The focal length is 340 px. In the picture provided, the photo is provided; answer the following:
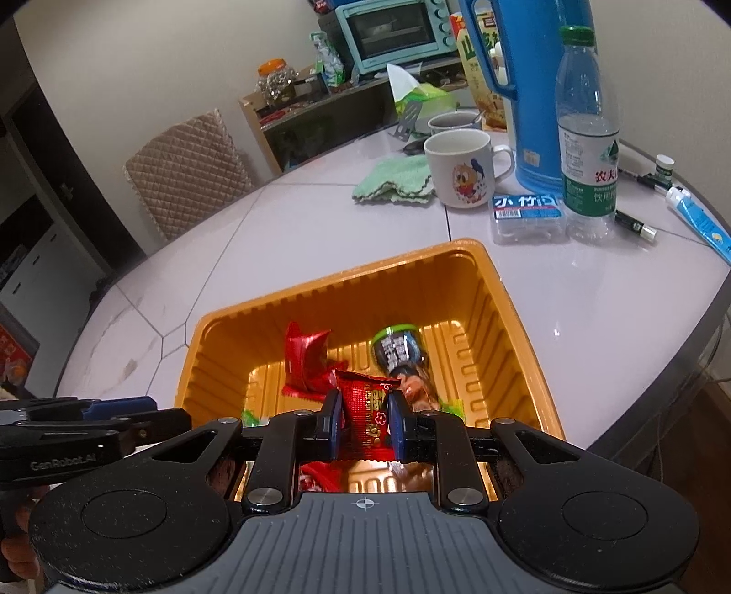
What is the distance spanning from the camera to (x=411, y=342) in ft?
0.920

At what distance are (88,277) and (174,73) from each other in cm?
231.0

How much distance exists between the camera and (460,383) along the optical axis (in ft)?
0.853

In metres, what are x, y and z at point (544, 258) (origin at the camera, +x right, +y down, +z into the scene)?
(0.186, -0.059, 0.318)

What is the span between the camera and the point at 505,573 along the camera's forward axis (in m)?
0.037

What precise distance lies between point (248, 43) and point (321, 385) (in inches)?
56.60

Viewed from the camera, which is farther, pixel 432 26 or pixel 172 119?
pixel 172 119

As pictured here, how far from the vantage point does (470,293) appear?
0.872 feet

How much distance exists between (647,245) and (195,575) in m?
0.438

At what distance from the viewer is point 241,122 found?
121.8 cm

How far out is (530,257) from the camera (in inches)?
12.85

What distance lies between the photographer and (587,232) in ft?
1.000

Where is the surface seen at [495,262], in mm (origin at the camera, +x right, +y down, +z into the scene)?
(135, -56, 338)

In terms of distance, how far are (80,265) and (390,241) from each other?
10.495ft

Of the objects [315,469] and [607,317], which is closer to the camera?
[315,469]

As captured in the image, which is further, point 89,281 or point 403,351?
point 89,281

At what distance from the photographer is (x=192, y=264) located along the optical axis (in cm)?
55.3

